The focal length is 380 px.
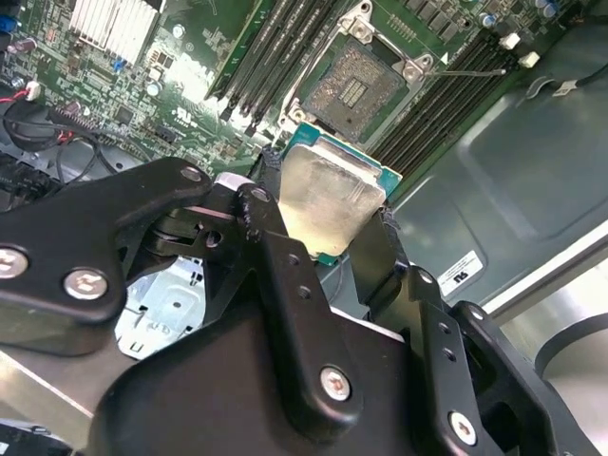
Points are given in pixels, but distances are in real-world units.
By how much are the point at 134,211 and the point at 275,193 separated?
0.164 ft

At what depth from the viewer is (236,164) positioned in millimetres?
309

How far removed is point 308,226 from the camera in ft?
0.499

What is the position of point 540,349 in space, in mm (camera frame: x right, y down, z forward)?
(216, 112, 339)

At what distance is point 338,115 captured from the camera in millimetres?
280

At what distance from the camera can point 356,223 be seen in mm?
152

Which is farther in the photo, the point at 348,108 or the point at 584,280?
the point at 584,280

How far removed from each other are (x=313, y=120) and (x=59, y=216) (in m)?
0.233

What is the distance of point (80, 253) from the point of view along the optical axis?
0.064 m

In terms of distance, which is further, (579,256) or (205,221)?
(579,256)

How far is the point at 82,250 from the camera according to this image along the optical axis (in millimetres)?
65

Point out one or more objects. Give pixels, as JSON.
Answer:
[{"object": "thin wire lever", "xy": [475, 73]}]

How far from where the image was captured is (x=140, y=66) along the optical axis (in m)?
0.264

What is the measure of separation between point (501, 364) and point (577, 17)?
257 millimetres

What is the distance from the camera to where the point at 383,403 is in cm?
7.2

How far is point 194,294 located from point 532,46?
289mm

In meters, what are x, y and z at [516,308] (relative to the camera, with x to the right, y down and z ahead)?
(0.108, 0.041, 0.188)

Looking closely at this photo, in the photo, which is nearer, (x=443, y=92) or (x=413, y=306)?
(x=413, y=306)
